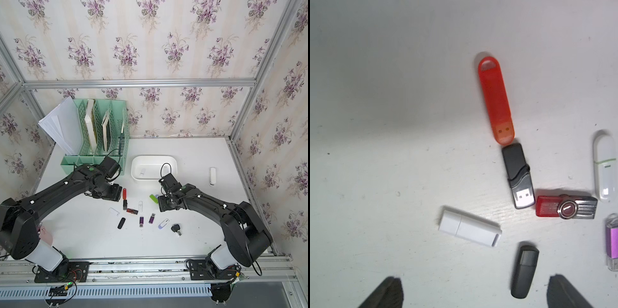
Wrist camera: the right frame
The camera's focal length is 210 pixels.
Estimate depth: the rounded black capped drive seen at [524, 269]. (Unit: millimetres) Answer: 197 millimetres
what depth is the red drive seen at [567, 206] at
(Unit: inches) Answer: 7.1 inches
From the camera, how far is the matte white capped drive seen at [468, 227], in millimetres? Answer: 188 millimetres
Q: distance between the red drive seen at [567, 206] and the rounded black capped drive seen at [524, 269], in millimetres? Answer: 70 millimetres
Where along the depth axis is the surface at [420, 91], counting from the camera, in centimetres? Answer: 17.3 centimetres
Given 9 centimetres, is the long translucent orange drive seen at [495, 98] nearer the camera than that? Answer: No
